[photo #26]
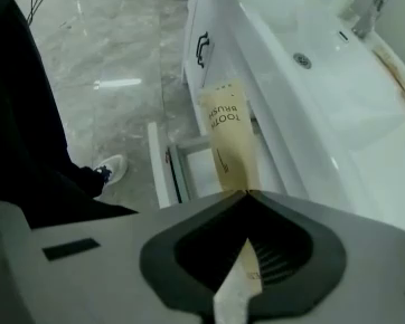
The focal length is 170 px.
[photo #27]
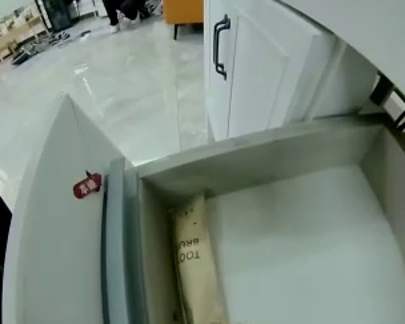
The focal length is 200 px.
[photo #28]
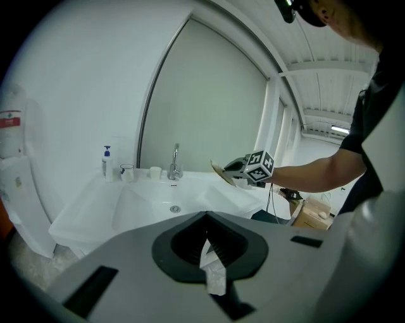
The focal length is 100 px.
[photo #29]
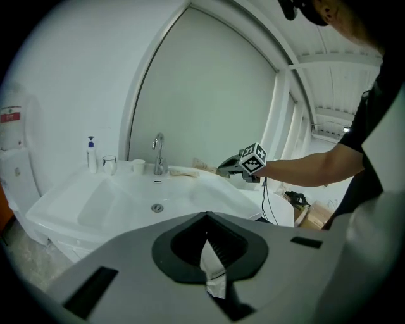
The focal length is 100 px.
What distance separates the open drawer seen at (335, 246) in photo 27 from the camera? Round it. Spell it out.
fourteen centimetres
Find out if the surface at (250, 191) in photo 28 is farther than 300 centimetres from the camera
nope
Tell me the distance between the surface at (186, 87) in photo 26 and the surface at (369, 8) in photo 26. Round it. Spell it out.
one hundred two centimetres
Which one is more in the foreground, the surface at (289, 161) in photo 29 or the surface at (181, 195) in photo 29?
the surface at (289, 161) in photo 29
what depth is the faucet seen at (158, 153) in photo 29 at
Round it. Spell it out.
fifty-three centimetres
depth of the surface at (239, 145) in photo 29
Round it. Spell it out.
one hundred twelve centimetres
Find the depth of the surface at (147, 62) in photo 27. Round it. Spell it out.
one hundred sixty centimetres
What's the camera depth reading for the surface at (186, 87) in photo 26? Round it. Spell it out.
one hundred three centimetres
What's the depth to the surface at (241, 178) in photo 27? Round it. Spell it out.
seventeen centimetres
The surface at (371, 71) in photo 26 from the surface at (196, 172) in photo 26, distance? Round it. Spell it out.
fifty-two centimetres
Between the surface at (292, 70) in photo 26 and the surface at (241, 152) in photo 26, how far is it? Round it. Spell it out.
twelve centimetres
